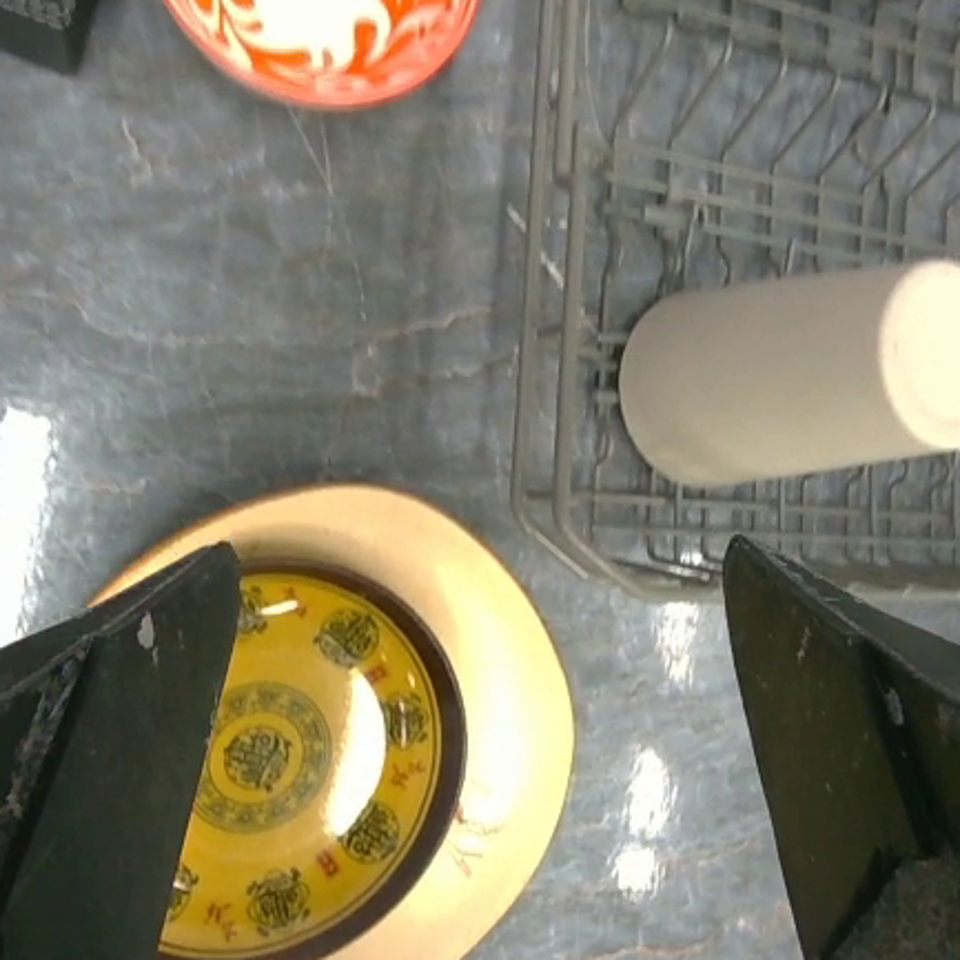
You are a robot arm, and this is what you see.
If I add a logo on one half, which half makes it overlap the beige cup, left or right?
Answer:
Right
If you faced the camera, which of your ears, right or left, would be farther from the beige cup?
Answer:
Right
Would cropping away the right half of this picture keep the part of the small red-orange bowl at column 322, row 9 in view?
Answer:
Yes
